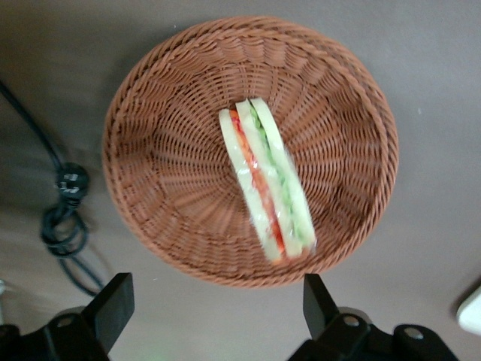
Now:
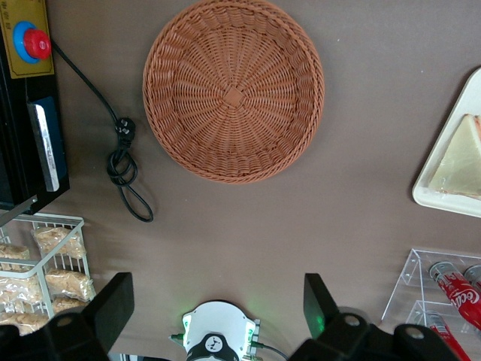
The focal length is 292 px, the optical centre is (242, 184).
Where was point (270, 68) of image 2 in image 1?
[311, 136]
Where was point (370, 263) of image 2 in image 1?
out of view
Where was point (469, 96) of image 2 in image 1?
out of view
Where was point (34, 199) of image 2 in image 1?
out of view
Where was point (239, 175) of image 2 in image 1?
[236, 276]
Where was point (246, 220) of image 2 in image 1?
[233, 312]
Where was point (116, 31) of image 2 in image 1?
[69, 33]
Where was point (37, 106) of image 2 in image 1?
out of view
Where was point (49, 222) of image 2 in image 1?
out of view
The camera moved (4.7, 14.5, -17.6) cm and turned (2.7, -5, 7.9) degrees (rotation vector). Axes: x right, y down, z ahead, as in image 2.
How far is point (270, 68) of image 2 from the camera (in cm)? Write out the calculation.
In image 1: (311, 136)
Lens distortion: small
Corrected for the turn = (311, 136) rotated by (-2.7, 5, -7.9) degrees = (331, 138)
Parallax in y = 138 - 68 = 70 px
Pixels from centre = 138 - 184 = -46 px
Depth = (focal length * move down - pixels from centre * move ahead) / parallax = (292 * 14.5 - (-46) * (-17.6)) / 70 = (4234 - 809.6) / 70 = 3424.4 / 70 = 48.9 cm
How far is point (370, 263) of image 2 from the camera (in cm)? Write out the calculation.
In image 1: out of view, so can't triangulate
Estimated depth: about 65.2 cm
